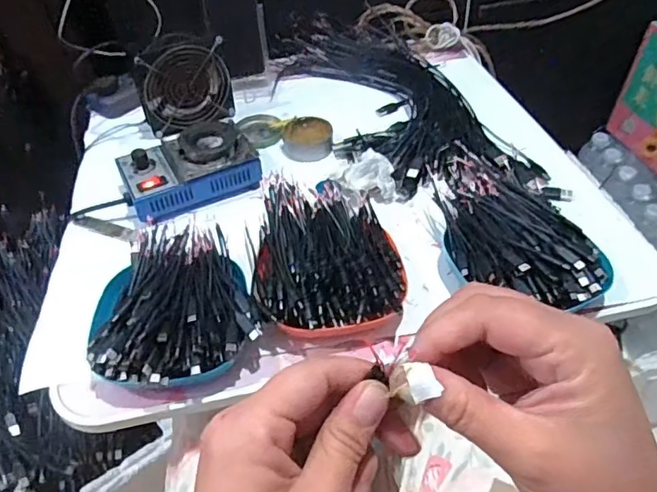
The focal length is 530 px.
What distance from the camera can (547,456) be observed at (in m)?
0.205

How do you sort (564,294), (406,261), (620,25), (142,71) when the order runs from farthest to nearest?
(620,25) > (142,71) > (406,261) > (564,294)

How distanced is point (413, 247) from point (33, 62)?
2.044 ft

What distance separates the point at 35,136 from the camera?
2.706 feet

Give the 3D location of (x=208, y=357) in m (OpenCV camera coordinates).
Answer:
(-0.097, 0.090, 0.426)

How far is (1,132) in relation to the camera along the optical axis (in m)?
0.813

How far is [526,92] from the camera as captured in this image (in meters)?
1.195

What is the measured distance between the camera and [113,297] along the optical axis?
0.476 m

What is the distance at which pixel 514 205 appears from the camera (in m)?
0.525

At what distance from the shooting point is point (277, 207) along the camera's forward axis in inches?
20.88

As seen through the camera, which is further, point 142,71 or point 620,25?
point 620,25

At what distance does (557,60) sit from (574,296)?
844mm

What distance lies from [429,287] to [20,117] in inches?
26.64

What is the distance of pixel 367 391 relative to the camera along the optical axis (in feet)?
0.735

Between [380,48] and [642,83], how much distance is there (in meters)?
0.563

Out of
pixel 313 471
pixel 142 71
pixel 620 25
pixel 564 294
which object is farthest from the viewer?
pixel 620 25

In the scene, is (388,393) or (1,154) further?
(1,154)

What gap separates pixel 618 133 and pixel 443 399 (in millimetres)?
1115

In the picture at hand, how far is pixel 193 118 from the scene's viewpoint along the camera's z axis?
72.5cm

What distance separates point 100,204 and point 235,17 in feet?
1.127

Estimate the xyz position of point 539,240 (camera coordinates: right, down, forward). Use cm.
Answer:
(19.3, -0.5, 49.3)

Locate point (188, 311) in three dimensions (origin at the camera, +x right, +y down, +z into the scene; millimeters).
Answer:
(-119, 55, 449)

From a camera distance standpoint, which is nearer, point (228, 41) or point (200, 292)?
point (200, 292)
